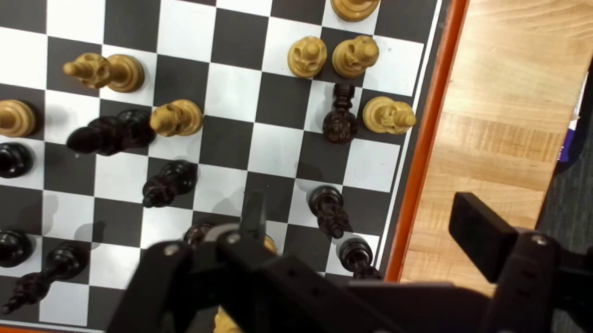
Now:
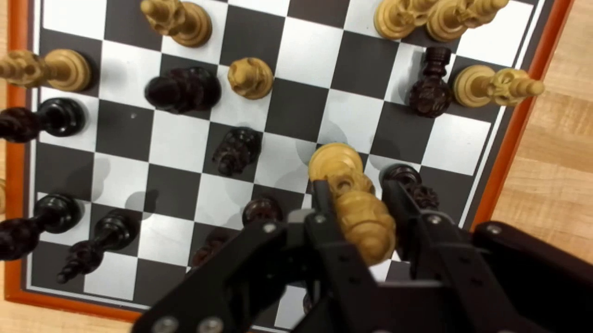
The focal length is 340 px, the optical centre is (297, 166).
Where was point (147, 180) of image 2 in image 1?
[94, 213]
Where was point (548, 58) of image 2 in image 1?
[445, 86]
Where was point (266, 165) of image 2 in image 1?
[203, 193]
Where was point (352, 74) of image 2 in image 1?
[273, 109]
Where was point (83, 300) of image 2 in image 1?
[40, 329]
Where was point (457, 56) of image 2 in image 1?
[363, 89]
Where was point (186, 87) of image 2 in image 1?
[111, 133]
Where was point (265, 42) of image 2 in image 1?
[193, 85]
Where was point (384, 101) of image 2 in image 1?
[304, 131]
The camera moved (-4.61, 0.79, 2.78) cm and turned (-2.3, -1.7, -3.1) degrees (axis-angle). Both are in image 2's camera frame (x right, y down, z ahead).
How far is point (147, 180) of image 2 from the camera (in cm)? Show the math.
Same point in image 1: (94, 213)
Lens distortion: small
Without the rotation = (94, 213) rotated by (2.3, 1.7, 3.1) degrees = (106, 188)
Shift in x = 106 - 147 = -41 px
Pixels from centre = 106 - 297 = -191 px
Depth = (focal length * move right - pixels from centre * move ahead) / shift = (340 * (-4.61) - (-191) * 2.78) / (-41) = (-1567.4 - (-530.98)) / (-41) = -1036.42 / (-41) = 25.3 cm
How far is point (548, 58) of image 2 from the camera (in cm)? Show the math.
Same point in image 1: (445, 86)
Lens distortion: small
Without the rotation = (445, 86) rotated by (2.3, 1.7, 3.1) degrees = (463, 79)
Shift in x = 463 - 548 = -85 px
Pixels from centre = 463 - 297 = 166 px
Depth = (focal length * move right - pixels from centre * move ahead) / shift = (340 * (-4.61) - 166 * 2.78) / (-85) = (-1567.4 - 461.48) / (-85) = -2028.88 / (-85) = 23.9 cm
